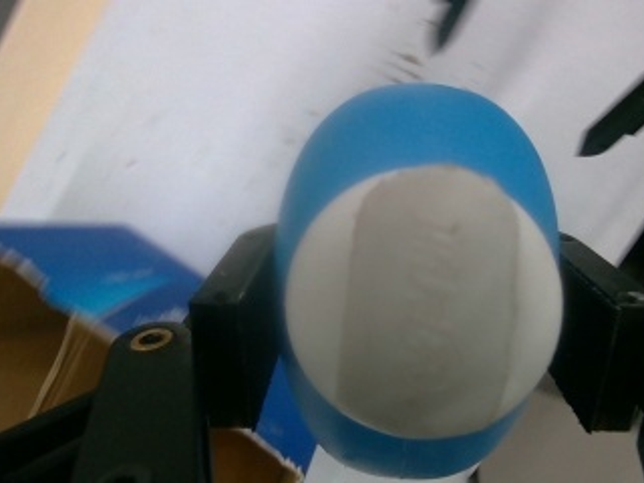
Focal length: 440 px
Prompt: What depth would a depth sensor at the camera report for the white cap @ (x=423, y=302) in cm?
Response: 6.9 centimetres

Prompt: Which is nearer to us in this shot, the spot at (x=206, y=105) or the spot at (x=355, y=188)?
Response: the spot at (x=355, y=188)

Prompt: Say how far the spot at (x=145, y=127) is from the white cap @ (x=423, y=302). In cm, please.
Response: 40.2 centimetres

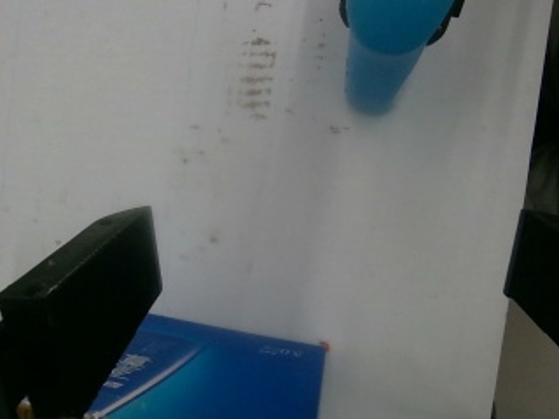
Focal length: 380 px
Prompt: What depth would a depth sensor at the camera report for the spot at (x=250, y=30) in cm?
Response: 33.9 centimetres

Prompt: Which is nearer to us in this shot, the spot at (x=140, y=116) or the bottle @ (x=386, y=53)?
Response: the bottle @ (x=386, y=53)

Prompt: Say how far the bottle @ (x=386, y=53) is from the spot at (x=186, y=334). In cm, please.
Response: 26.5 centimetres

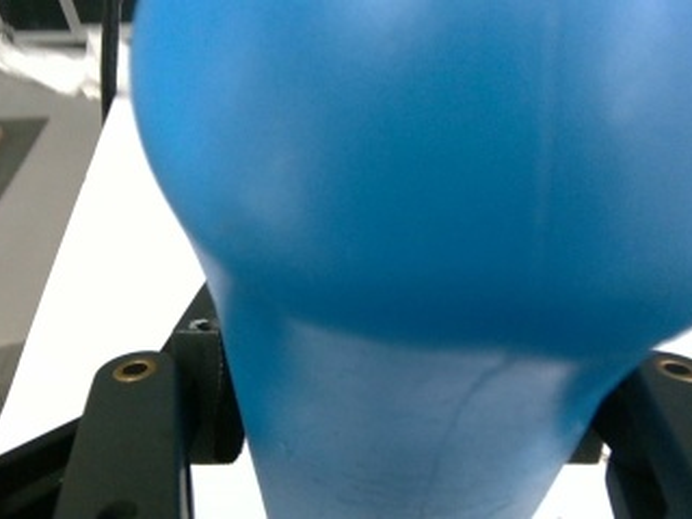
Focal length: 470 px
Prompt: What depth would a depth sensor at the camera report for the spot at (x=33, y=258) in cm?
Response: 110.0 centimetres

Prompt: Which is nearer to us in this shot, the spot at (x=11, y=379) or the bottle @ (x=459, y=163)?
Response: the bottle @ (x=459, y=163)

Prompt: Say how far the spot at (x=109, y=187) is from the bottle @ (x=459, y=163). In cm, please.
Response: 27.8 centimetres

